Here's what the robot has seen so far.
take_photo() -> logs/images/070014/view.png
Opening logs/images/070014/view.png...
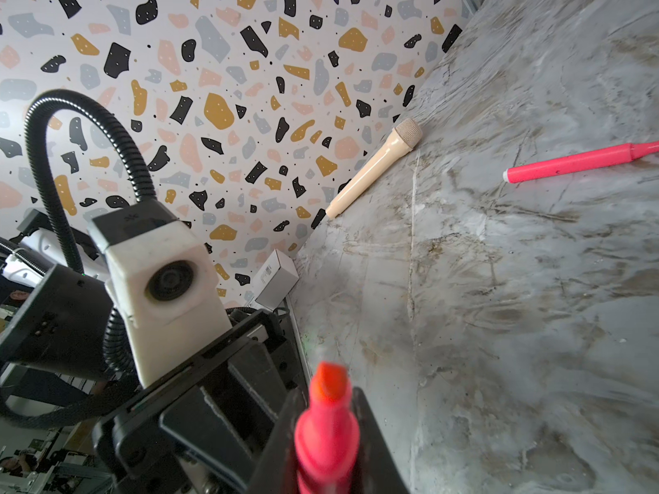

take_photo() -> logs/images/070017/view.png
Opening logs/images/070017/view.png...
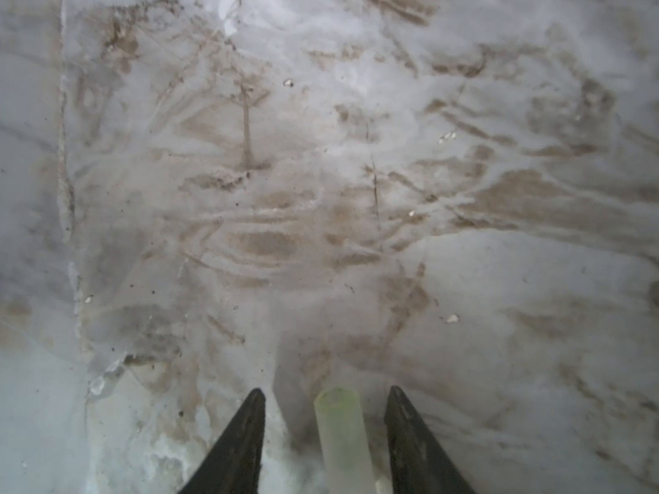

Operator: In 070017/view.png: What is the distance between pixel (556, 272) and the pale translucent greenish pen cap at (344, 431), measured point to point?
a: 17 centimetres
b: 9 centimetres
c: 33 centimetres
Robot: b
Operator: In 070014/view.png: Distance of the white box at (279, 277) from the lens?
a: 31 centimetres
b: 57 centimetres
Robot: b
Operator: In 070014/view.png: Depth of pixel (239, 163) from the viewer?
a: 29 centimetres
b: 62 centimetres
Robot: b
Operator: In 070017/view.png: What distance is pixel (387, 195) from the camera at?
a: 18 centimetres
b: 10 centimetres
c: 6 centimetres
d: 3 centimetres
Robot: b
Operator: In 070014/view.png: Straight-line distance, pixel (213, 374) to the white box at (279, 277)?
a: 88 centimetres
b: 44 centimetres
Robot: b
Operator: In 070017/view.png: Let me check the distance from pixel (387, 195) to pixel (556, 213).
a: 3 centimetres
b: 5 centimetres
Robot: b
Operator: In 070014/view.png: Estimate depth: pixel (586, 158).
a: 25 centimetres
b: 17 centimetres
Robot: a
